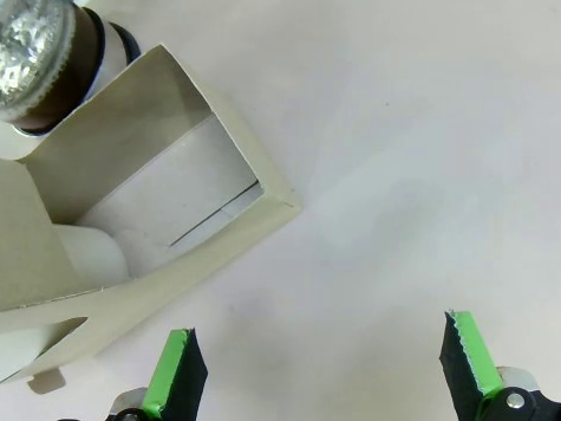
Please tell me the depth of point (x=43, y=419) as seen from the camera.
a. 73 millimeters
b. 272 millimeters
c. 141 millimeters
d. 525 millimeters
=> b
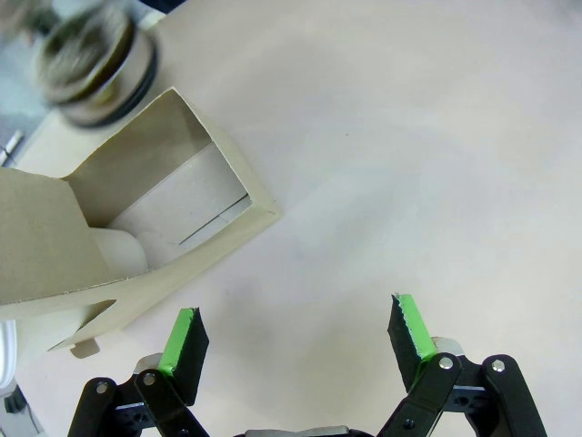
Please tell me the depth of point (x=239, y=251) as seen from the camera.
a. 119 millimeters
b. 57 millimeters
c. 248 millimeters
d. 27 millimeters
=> c
